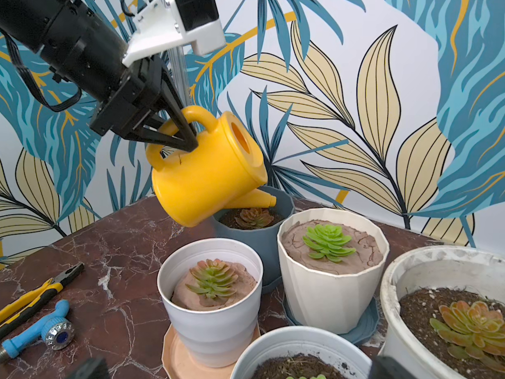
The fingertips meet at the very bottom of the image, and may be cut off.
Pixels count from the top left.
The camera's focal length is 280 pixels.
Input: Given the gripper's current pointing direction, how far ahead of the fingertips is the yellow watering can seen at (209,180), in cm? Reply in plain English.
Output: The forward offset of the yellow watering can seen at (209,180) from the gripper's fingertips along the approach axis is 24.2 cm.
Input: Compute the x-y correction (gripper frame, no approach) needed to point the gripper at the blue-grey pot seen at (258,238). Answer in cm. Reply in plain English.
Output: To line the gripper up with the blue-grey pot seen at (258,238) in its own frame, it should move 2.8 cm to the right and 11.9 cm down.
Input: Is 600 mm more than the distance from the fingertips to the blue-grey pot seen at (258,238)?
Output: Yes
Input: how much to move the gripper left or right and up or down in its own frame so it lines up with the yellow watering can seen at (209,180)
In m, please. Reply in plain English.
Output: The alignment correction needed for the yellow watering can seen at (209,180) in the gripper's frame is 0.035 m to the left and 0.024 m down.
